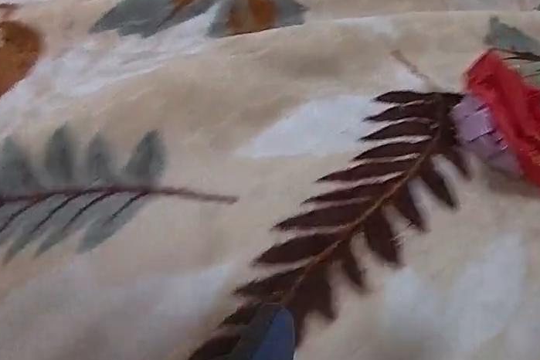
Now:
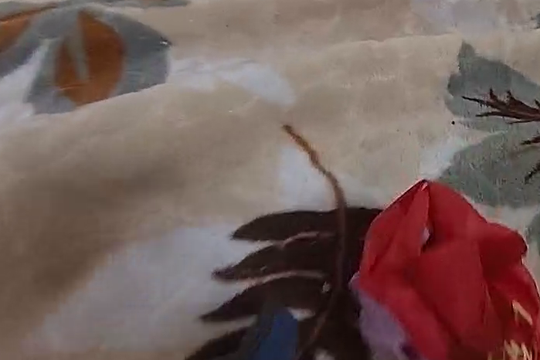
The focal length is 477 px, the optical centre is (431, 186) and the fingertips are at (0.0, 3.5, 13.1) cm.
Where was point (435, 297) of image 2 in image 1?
[506, 91]
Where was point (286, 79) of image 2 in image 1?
[392, 24]
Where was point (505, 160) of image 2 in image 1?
[528, 79]
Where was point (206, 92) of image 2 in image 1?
[348, 25]
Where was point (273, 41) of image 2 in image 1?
[377, 8]
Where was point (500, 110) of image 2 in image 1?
[519, 56]
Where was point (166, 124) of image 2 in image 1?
[330, 38]
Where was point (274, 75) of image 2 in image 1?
[385, 21]
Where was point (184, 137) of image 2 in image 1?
[341, 46]
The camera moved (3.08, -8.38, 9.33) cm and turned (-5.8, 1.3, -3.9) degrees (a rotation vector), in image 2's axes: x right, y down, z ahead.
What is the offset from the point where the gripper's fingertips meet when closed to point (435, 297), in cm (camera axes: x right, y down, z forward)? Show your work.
Same point in image 1: (506, 91)
Lens distortion: small
With the camera's turn undone = (506, 91) rotated by (5.8, -1.3, 3.9) degrees = (505, 45)
Shift in y = 45 - 297 = -252 px
Pixels from centre = 45 - 186 = -141 px
Depth = (focal length · move down - pixels from centre · move ahead) / shift = (477 · (-8.38) - (-141) · 9.33) / (-252) = (-3997.26 - (-1315.53)) / (-252) = -2681.73 / (-252) = 10.6 cm
Right of the camera = (x - centre x) · depth / focal length = (435 - 431) · 10.6 / 477 = 0.1 cm
Down from the camera = (y - centre y) · depth / focal length = (297 - 186) · 10.6 / 477 = 2.5 cm
Offset = (right, down, depth) - fingertips = (0.1, 2.5, 10.6) - (0.0, 3.5, 13.1) = (0.1, -1.0, -2.5) cm
Between the fingers? maybe
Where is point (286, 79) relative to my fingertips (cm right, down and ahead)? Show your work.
Same point in image 1: (392, 24)
Lens distortion: small
With the camera's turn undone = (392, 24) rotated by (5.8, -1.3, 3.9) degrees = (393, -35)
Shift in y = -35 - 79 = -114 px
Pixels from centre = -35 - 186 = -221 px
Depth = (focal length · move down - pixels from centre · move ahead) / shift = (477 · (-8.38) - (-221) · 9.33) / (-114) = (-3997.26 - (-2061.93)) / (-114) = -1935.33 / (-114) = 17.0 cm
Right of the camera ≈ -5.5 cm
Down from the camera ≈ -4.0 cm
Offset = (right, down, depth) - fingertips = (-5.5, -4.0, 17.0) - (0.0, 3.5, 13.1) = (-5.5, -7.5, 3.9) cm
Between the fingers? no
